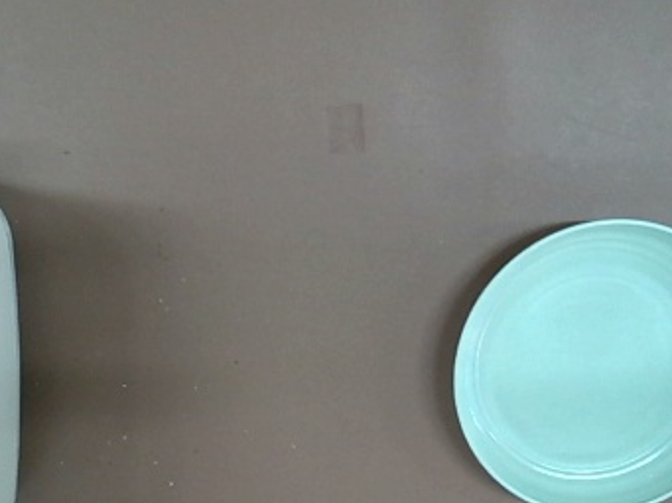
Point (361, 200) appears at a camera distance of 50.0 cm.
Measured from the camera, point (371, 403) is 51.6 cm away.
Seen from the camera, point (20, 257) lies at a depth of 48.5 cm.
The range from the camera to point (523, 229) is 51.1 cm.
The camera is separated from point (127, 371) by 49.9 cm.
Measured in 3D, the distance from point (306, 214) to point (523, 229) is 14.2 cm.
